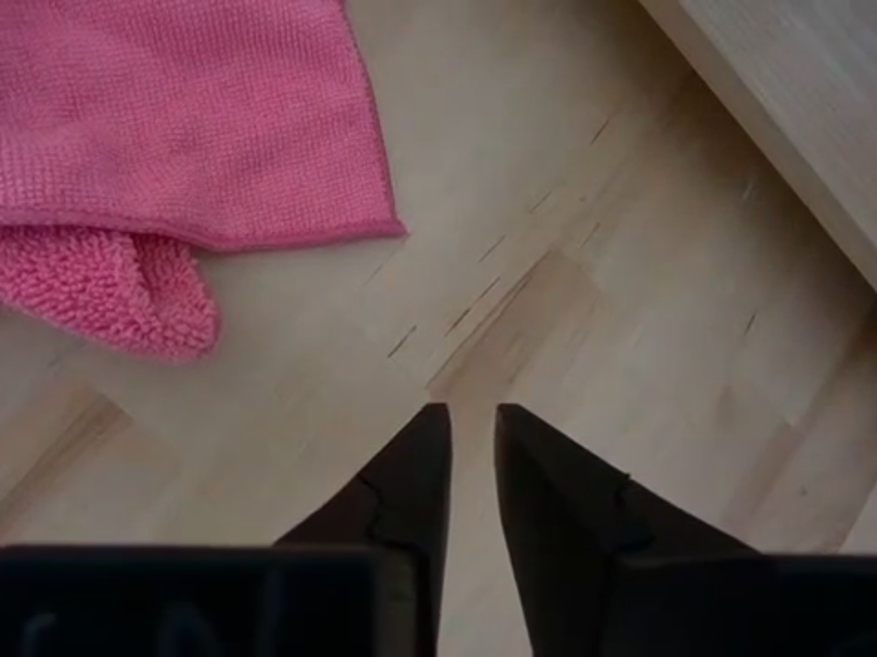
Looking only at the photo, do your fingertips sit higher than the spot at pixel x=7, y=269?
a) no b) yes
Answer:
a) no
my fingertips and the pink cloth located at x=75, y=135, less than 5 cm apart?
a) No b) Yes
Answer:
a) No
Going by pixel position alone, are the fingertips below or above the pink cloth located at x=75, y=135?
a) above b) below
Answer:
b) below
